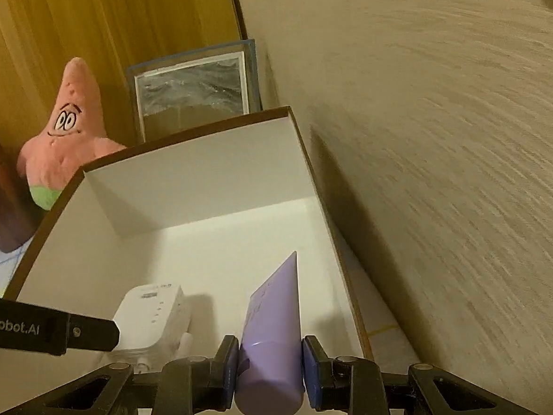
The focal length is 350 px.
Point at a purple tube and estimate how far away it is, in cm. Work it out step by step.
Location: (272, 325)
Opposite edges: (242, 333), (301, 339)
Size in the image = √((301 − 242)² + (339 − 333)²) = 59 px
Actual size ≈ 2.3 cm
Distance = focal length × actual size / size in the image = 350 × 2.3 / 59 = 13.6 cm
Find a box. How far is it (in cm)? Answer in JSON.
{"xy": [185, 142], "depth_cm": 34.8}
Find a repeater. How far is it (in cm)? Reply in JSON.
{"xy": [150, 319], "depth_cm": 27.0}
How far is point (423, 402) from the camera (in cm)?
7.1
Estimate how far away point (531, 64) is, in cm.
7.8
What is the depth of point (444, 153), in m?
0.153
